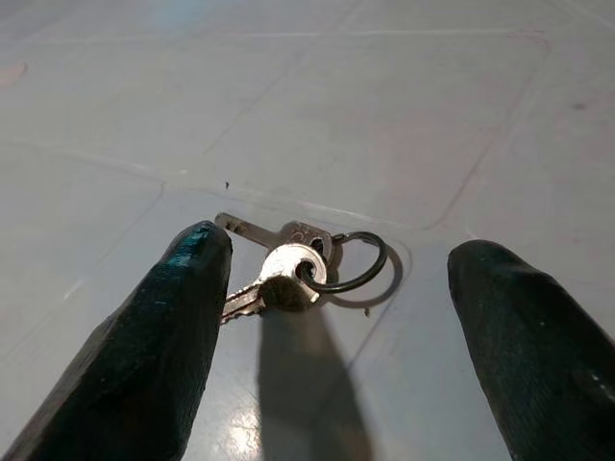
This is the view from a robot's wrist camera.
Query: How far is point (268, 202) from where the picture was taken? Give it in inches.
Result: 5.8 in
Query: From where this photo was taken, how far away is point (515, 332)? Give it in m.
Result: 0.071 m
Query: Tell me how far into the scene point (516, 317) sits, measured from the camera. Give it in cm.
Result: 7.0 cm
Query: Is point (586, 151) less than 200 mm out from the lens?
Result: yes
